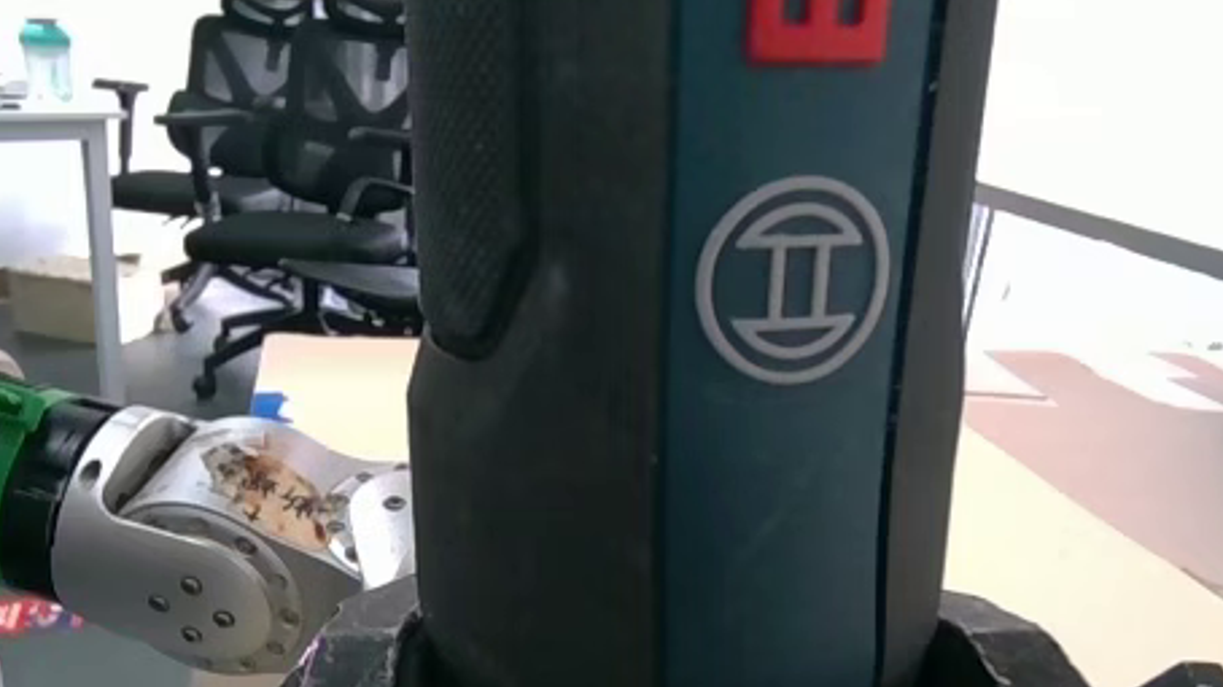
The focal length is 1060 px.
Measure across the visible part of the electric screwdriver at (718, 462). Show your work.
Physical span ≈ 3.5 cm
Opposite edges: (413, 462), (952, 462)
Span in the image = 952 - 413 = 539 px
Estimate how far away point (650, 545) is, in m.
0.063
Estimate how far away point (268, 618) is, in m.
0.260
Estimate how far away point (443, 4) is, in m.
0.061
